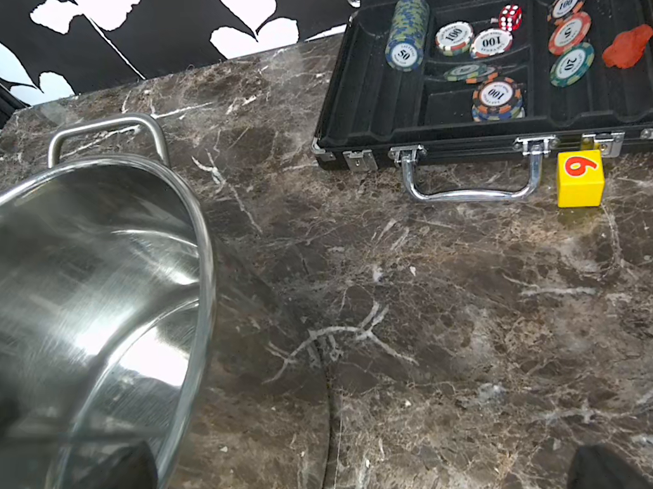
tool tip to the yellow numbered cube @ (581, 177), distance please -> 26.4 centimetres from the fingertips.
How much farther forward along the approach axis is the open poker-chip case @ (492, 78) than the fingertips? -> Looks like 32.1 centimetres.
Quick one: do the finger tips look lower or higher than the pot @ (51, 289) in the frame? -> In the frame, the finger tips appear lower than the pot @ (51, 289).
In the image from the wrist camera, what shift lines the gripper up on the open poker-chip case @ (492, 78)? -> Go 11.5 centimetres right and 2.5 centimetres up.
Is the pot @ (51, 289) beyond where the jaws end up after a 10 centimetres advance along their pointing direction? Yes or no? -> Yes
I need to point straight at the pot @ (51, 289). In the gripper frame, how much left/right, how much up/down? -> Move the gripper 22.3 centimetres left and 9.1 centimetres down.
